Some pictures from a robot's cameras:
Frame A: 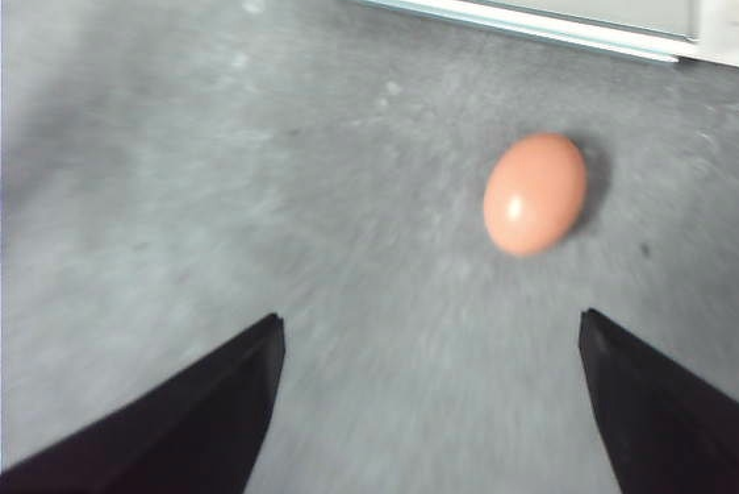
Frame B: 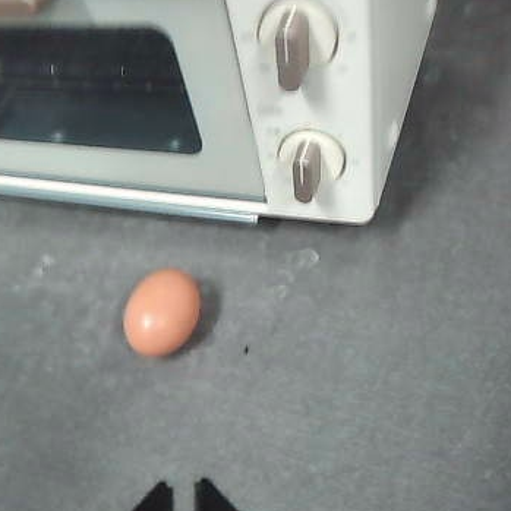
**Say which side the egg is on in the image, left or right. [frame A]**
right

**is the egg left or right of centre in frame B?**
left

